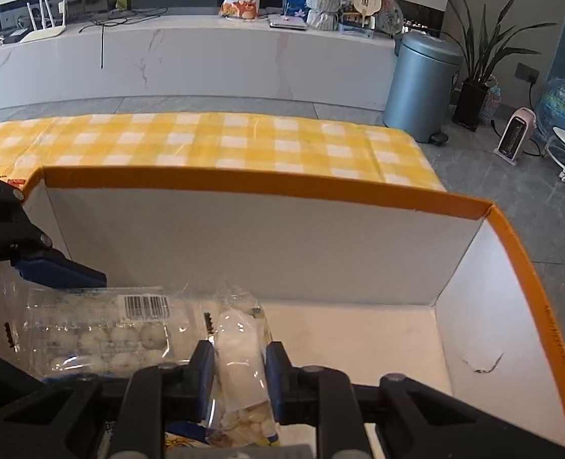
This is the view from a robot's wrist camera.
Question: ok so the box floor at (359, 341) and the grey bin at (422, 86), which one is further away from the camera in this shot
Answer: The grey bin, it's more distant.

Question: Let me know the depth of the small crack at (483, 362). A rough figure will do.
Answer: I'd say 210 millimetres.

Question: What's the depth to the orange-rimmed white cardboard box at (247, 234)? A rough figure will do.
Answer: It's 234 millimetres away.

